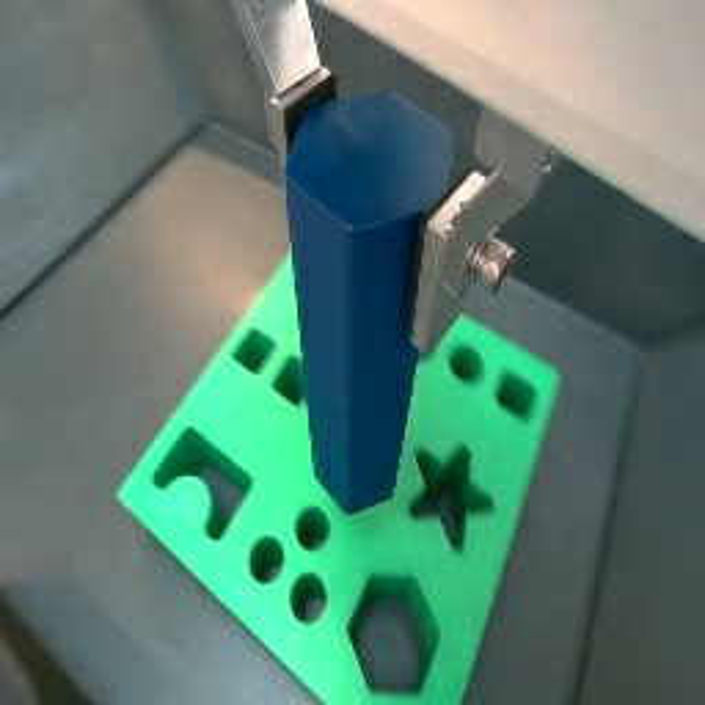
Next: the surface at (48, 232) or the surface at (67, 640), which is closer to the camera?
surface at (67, 640)

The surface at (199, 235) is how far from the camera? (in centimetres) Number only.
46.4

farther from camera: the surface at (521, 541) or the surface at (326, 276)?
surface at (521, 541)

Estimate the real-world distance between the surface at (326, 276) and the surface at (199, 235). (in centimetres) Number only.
37.5

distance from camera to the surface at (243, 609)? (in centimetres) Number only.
25.4

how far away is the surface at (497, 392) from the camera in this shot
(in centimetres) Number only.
34.4

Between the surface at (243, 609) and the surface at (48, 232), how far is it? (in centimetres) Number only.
37.7

